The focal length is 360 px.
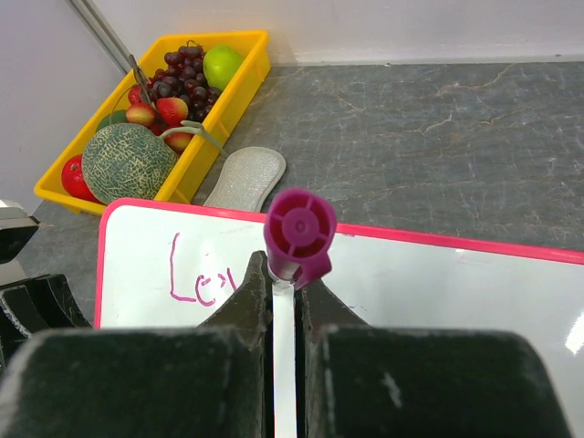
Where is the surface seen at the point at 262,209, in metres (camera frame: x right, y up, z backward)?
(-0.036, 0.013, -0.458)

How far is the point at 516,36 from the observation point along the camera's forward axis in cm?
46.5

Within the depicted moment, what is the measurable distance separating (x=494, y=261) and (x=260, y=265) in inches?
4.70

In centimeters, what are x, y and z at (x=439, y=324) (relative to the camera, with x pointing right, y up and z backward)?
(7.7, -5.4, -18.3)

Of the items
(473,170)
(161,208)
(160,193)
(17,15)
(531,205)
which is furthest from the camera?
(17,15)

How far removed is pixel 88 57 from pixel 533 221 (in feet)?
2.68

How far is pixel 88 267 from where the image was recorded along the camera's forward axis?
1.622 ft

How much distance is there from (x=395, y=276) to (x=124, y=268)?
194mm

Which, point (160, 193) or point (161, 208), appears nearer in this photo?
point (161, 208)

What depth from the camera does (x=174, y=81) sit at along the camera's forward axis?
0.58 m

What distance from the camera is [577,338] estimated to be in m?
0.16

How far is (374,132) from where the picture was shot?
1.546 ft

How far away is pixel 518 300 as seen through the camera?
16.7cm

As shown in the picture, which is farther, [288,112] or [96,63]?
[96,63]

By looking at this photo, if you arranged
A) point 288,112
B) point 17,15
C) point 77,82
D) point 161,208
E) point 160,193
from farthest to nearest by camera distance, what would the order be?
point 77,82 → point 17,15 → point 288,112 → point 160,193 → point 161,208

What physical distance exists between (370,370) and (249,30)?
648mm

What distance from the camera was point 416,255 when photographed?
18.7 cm

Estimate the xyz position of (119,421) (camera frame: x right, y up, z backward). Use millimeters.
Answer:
(-14, -17, -29)

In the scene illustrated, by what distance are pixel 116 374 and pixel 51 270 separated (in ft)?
1.94

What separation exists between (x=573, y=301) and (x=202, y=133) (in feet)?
1.39

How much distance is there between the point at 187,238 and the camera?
0.24m

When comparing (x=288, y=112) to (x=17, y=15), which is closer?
(x=288, y=112)

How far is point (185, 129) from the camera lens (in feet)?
1.54
